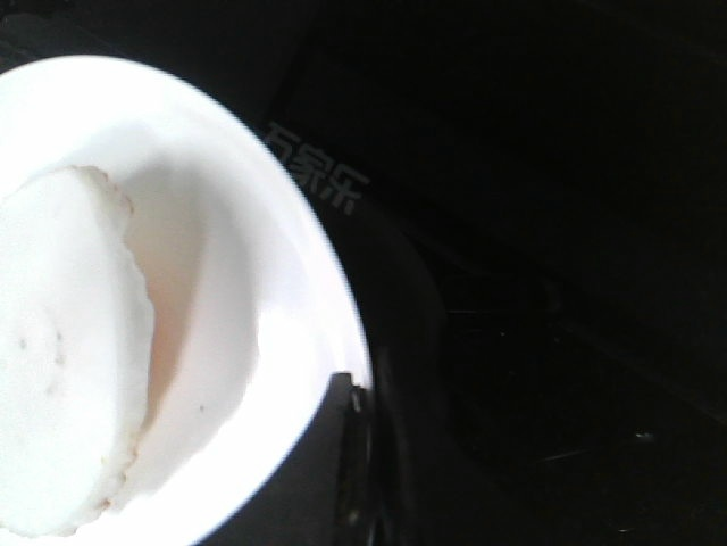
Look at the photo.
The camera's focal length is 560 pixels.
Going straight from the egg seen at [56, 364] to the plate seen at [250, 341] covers 0.05 m.
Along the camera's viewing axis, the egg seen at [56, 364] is 0.14 m out.
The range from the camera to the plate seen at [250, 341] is 0.13 m.
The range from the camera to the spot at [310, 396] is 0.13 m.
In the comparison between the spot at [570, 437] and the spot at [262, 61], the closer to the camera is the spot at [570, 437].
